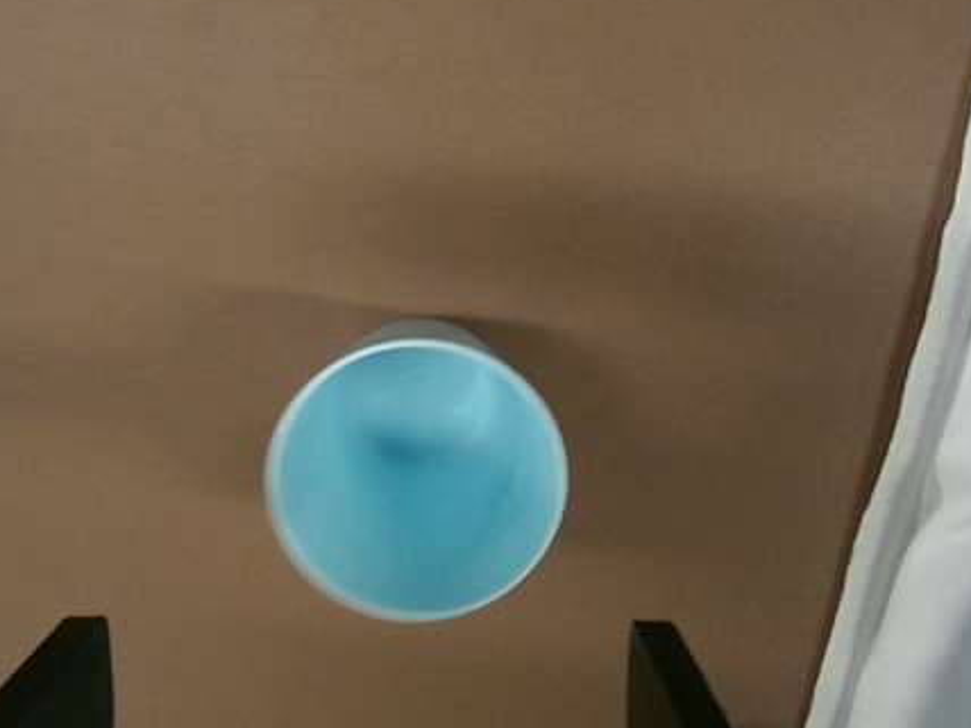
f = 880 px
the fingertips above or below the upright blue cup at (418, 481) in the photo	below
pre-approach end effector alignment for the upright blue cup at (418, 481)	right by 0.8 centimeters, up by 0.0 centimeters
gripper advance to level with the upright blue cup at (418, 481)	14.1 centimeters
